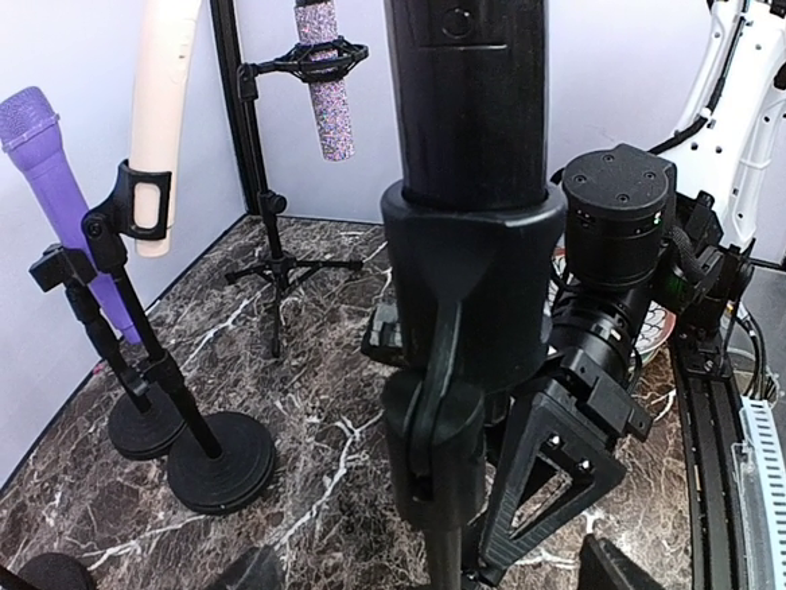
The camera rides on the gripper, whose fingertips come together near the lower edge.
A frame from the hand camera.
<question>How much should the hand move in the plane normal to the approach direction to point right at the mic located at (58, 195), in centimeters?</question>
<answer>26.7 centimeters to the left, 6.9 centimeters up</answer>
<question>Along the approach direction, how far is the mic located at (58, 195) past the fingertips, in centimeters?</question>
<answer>approximately 20.8 centimeters</answer>
